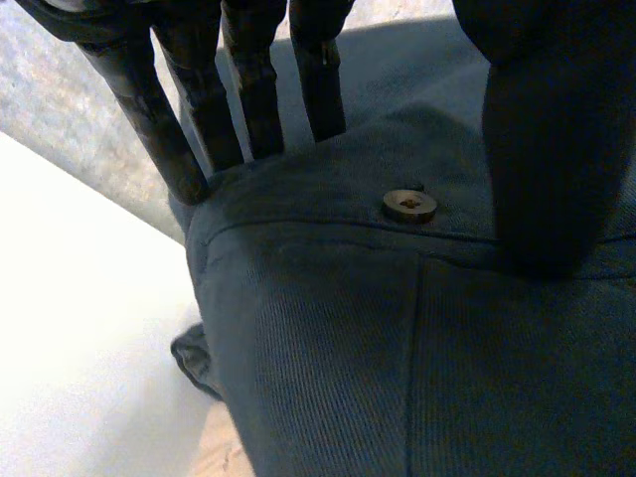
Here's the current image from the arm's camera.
what's the real distance pixel (149, 357) to pixel (79, 183)
[A] 0.217 m
[B] 0.677 m
[C] 0.383 m
[D] 0.123 m
A
How far is pixel (73, 145) from me, looking through this camera?
[A] 0.302 m
[B] 0.138 m
[C] 0.204 m
[D] 0.447 m
D
In terms of distance to the camera, which is greater: pixel (45, 421) or pixel (84, 293)?
[A] pixel (84, 293)
[B] pixel (45, 421)
A
Does the camera see pixel (149, 357) from a shorter distance than pixel (74, 107)?
[A] Yes
[B] No
A
distance camera pixel (79, 183)
[A] 0.438 m
[B] 0.742 m
A
